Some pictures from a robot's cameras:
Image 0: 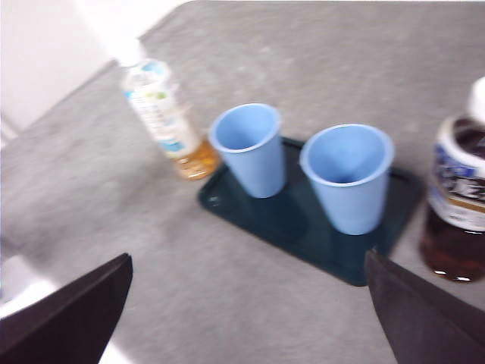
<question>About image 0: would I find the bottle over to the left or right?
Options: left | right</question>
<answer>left</answer>
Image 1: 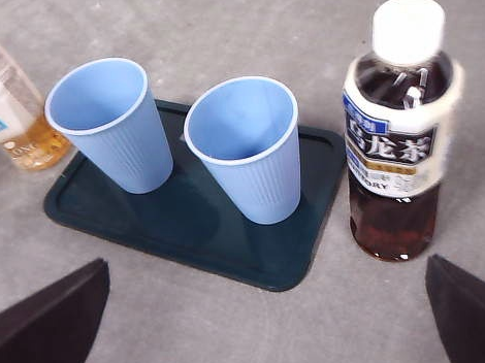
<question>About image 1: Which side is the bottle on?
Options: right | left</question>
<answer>right</answer>
